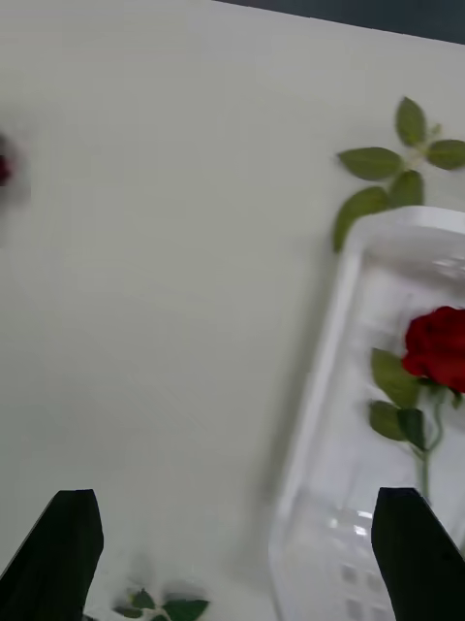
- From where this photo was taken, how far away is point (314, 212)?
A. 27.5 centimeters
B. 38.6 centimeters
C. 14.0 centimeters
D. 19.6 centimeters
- B
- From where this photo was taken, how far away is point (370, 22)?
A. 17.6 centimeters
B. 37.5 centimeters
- B
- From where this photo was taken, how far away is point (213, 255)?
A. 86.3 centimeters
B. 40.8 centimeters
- B
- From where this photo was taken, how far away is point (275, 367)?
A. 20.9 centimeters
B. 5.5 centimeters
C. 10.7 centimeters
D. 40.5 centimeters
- D
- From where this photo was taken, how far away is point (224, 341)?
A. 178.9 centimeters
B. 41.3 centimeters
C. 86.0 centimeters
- B
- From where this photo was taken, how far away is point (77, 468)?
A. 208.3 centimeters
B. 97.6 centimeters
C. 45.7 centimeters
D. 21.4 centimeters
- C
